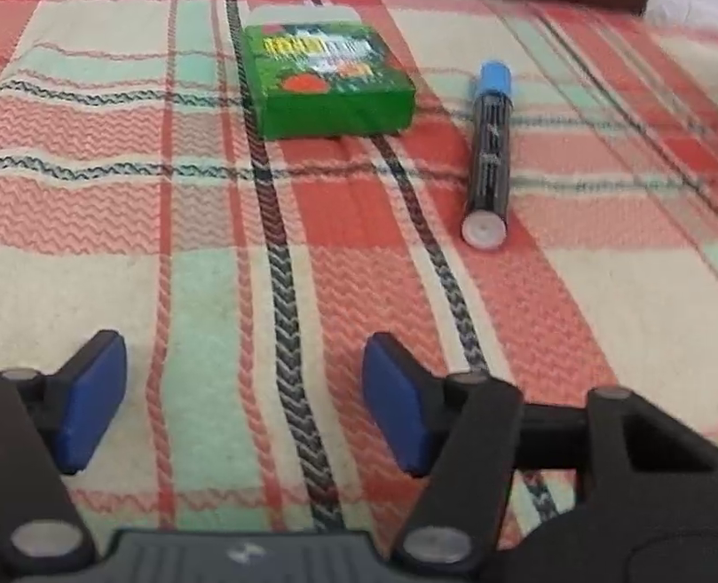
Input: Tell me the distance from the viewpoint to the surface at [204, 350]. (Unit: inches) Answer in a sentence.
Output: It's 6.2 inches away.
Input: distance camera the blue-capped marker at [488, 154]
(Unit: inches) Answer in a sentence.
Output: It's about 9.2 inches away.
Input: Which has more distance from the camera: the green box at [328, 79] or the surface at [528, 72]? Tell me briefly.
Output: Looks like the surface at [528, 72].
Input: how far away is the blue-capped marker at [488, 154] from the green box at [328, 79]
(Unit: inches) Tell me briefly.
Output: Roughly 2.5 inches in a straight line.
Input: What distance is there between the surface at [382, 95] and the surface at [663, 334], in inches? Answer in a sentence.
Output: That's roughly 5.1 inches.
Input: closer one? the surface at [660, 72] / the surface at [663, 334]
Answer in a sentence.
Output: It looks like the surface at [663, 334] is nearer.
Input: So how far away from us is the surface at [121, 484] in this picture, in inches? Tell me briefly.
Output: Roughly 5.0 inches from the viewpoint.
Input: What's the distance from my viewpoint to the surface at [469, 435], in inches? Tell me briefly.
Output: Estimated at 3.5 inches.
